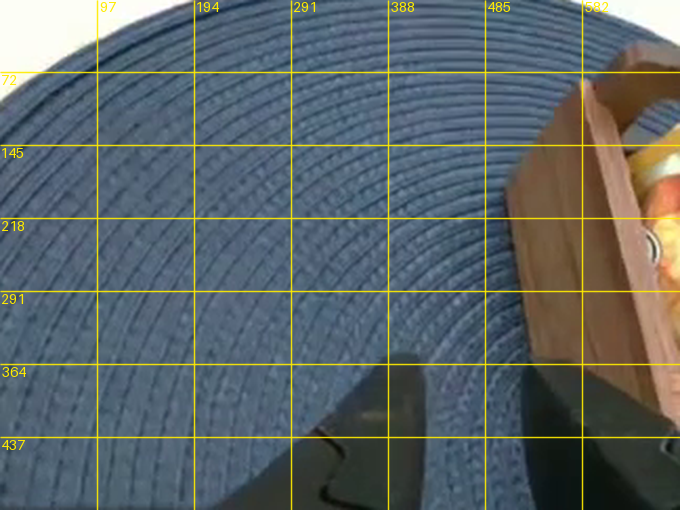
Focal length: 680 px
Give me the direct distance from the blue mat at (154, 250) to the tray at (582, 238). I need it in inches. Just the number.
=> 4.3
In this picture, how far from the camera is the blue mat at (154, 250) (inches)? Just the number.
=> 7.1
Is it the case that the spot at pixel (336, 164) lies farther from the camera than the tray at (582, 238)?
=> Yes.
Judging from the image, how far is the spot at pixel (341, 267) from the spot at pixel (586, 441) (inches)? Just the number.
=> 4.7
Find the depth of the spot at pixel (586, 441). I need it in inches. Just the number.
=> 2.9
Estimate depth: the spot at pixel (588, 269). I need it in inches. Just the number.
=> 6.3
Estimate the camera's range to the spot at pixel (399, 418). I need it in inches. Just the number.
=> 3.1
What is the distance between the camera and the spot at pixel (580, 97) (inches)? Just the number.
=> 6.7
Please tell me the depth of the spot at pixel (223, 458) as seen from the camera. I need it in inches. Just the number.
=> 6.2
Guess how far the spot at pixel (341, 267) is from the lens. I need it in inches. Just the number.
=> 7.4
